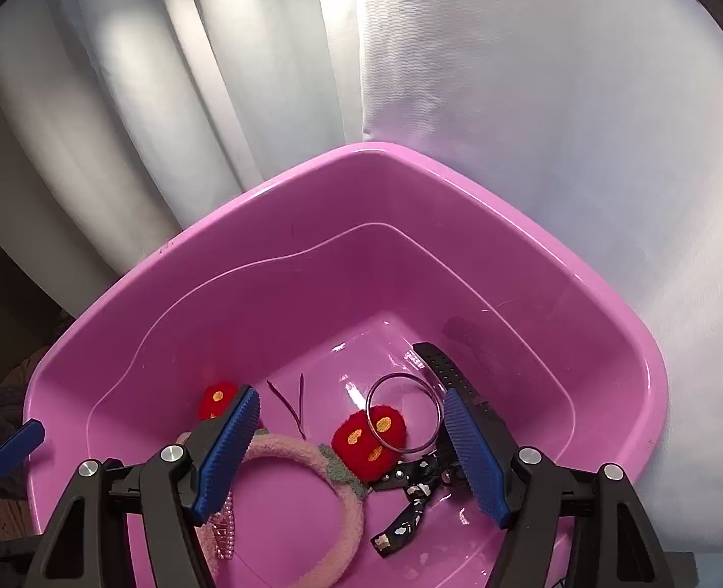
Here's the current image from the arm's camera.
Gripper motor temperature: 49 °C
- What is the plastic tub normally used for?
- Storage
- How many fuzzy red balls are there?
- Two
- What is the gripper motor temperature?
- The gripper motor temperature is 49 °C.
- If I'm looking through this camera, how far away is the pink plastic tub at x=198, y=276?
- ~19.8 centimetres
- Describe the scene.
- A gripper with blue finger pads reaches over a glossy pink tub holding a fuzzy pink headband with red decorations, a thin silver ring and some black strap-like items. Pale fabric hangs behind the tub.
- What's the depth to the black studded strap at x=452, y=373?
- ~23.8 centimetres
